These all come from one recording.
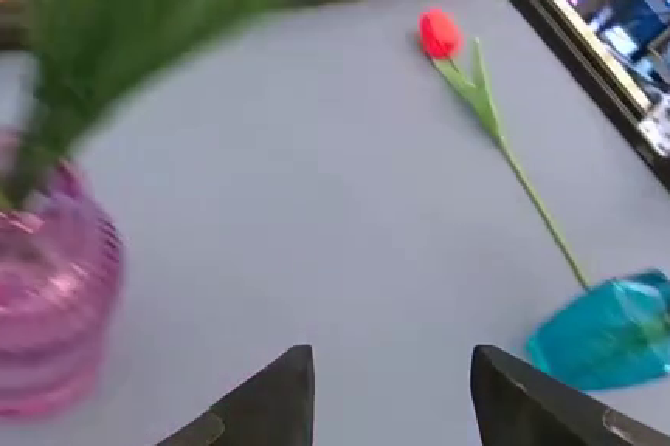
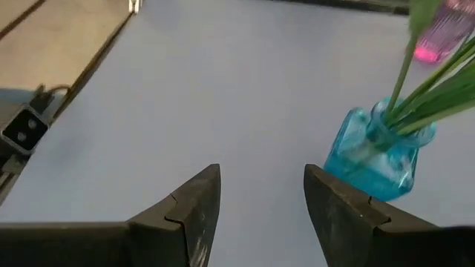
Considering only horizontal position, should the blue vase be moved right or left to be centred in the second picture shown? Left.
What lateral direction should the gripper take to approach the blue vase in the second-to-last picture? Right.
